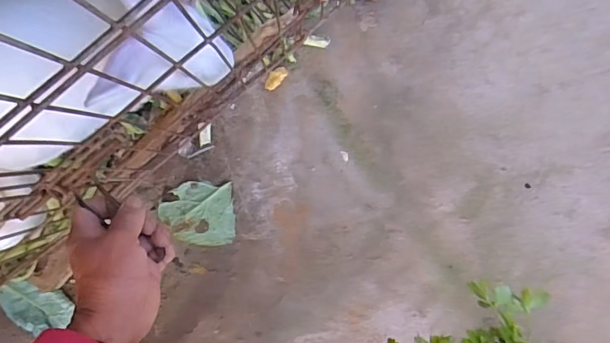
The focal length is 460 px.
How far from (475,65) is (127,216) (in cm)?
50.4

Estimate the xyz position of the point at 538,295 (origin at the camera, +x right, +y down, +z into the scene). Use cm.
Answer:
(17.1, 9.1, 33.5)

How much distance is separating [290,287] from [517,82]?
0.440 metres

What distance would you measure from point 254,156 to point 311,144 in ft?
0.283

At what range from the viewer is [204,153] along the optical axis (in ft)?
2.227

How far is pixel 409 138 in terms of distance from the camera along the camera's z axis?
658 millimetres

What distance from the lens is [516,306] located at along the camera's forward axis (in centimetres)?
33.8

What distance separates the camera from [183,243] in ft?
2.251

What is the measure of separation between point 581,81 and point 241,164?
49.1 centimetres

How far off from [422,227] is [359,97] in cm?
21.1

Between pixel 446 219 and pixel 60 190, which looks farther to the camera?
pixel 446 219

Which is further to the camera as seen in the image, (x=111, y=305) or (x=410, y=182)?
(x=410, y=182)

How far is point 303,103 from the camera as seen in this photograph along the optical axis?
2.187 ft

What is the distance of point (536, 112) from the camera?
64.1cm

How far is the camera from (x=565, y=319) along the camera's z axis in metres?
0.666

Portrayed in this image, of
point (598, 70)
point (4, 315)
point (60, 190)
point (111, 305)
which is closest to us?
point (111, 305)

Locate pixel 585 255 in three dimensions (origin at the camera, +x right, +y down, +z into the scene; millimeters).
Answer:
(399, 119, 649)

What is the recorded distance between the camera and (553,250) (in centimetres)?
65.6

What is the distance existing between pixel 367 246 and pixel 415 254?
7.1cm

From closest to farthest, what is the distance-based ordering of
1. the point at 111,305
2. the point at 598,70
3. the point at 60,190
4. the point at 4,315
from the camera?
the point at 111,305 < the point at 60,190 < the point at 598,70 < the point at 4,315

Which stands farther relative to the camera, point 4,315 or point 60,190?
point 4,315

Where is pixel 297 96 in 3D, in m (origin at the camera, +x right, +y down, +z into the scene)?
(-0.011, -0.110, 0.666)

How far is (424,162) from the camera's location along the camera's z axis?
0.661 m
